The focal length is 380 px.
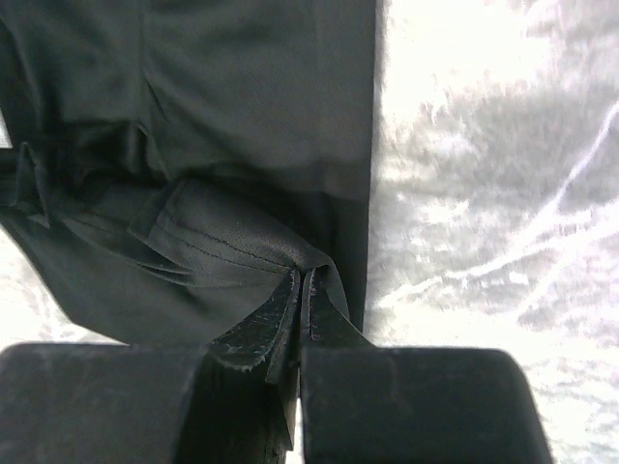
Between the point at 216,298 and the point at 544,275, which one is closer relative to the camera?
the point at 544,275

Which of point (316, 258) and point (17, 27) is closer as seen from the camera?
point (316, 258)

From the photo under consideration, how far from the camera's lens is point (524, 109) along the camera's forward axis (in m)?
0.150

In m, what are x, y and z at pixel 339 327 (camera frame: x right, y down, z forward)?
(0.005, 0.023, 0.089)

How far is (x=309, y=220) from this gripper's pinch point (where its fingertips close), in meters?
0.059

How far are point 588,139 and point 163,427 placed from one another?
176 mm

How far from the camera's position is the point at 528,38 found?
0.139m

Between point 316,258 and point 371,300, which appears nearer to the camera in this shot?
point 316,258

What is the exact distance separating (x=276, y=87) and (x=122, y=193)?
0.112 metres

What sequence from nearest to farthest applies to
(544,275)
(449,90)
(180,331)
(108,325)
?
(449,90) < (544,275) < (180,331) < (108,325)

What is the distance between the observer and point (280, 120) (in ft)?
0.598

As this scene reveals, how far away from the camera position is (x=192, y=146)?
20.5cm

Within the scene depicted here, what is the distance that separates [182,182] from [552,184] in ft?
0.598

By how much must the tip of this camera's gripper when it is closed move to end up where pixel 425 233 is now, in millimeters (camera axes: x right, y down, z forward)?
(59, -17, 39)

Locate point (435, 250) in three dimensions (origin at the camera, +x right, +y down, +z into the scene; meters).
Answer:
(0.060, 0.010, 0.191)

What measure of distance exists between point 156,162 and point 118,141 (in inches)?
1.01

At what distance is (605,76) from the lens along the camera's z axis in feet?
0.451

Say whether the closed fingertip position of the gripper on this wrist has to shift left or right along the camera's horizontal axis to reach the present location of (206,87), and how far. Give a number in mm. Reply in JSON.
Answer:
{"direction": "left", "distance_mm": 49}

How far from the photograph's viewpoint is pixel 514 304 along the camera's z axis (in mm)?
192

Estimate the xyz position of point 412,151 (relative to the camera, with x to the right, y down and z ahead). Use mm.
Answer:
(43, -35, 171)

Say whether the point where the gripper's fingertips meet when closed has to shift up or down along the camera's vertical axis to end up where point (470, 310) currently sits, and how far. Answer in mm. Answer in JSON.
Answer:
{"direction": "down", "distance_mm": 25}

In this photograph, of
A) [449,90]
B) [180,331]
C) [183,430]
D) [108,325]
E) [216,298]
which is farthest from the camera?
[108,325]

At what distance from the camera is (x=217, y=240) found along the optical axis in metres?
0.180

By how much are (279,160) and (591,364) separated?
19.4 cm

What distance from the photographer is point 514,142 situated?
157mm

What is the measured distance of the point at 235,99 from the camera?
18.4 cm

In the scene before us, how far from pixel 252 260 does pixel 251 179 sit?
5.2 centimetres
